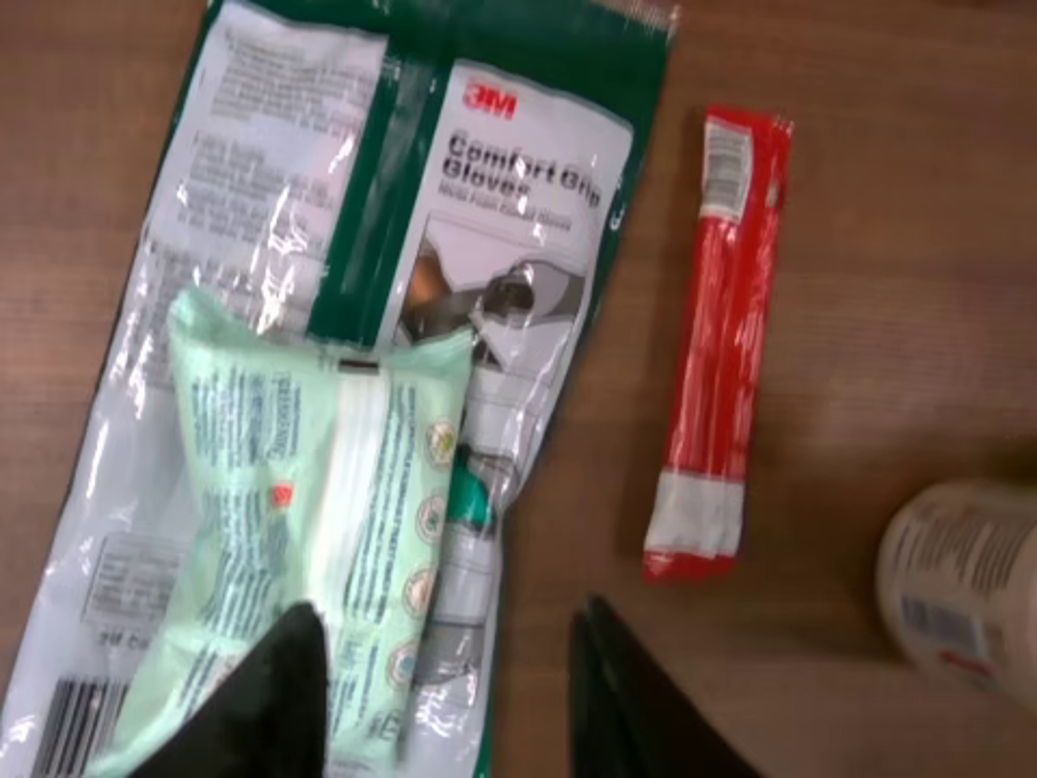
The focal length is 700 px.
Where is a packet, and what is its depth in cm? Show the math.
Position in the image: (696, 519)
Opposite edges: (686, 579), (752, 114)
Apparent size = √((752 − 686)² + (579 − 114)²) = 470 px
Physical size ≈ 15.3 cm
Distance = focal length × physical size ÷ apparent size = 700 × 15.3 ÷ 470 = 22.8 cm
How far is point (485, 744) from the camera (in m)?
0.201
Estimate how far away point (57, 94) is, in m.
0.207
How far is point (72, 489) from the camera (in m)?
0.194
